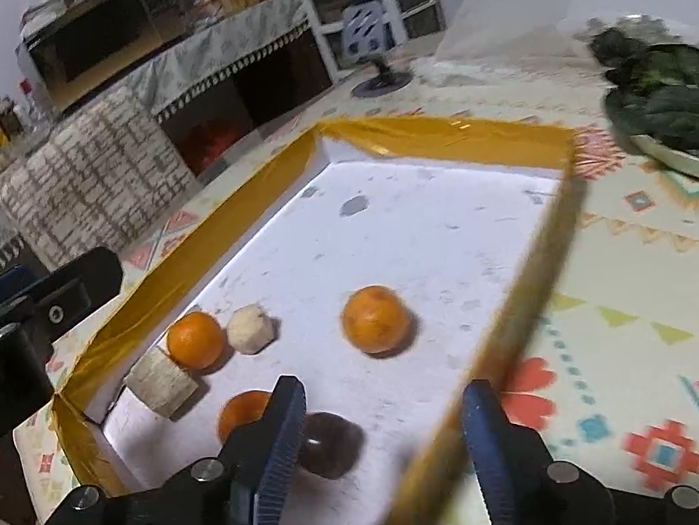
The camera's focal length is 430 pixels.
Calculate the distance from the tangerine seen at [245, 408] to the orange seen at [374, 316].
72 mm

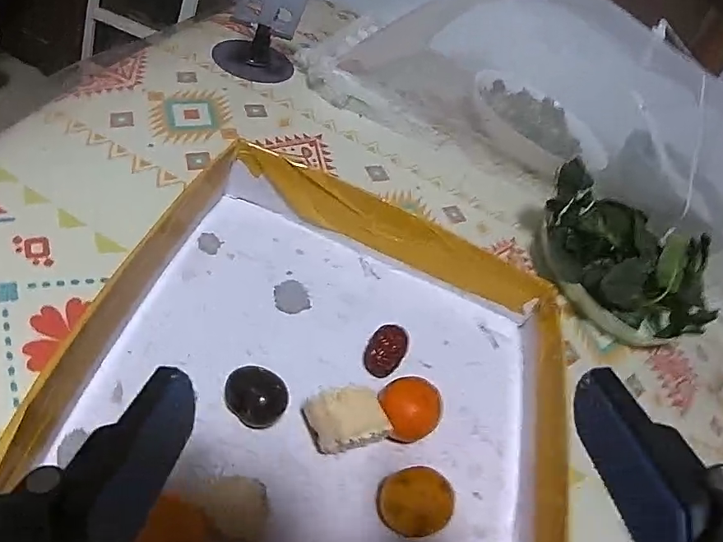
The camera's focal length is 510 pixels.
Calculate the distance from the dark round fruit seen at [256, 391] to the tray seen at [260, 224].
125 mm

